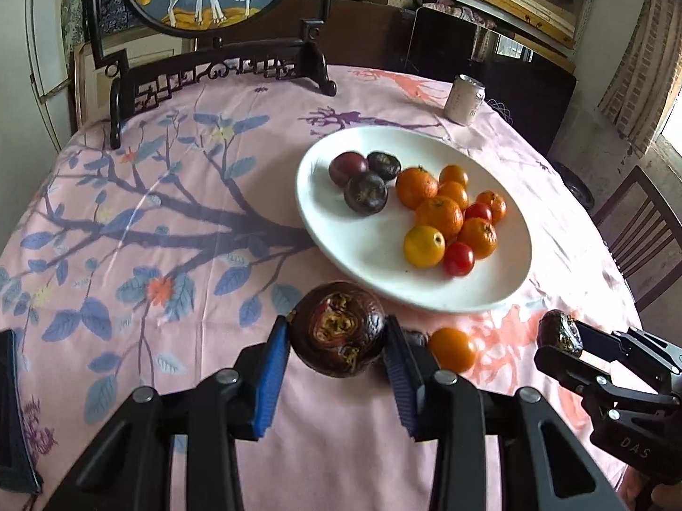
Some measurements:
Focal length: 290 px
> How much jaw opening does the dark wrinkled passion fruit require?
It's about 1.5 inches across.
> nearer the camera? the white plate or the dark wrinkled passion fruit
The dark wrinkled passion fruit is closer.
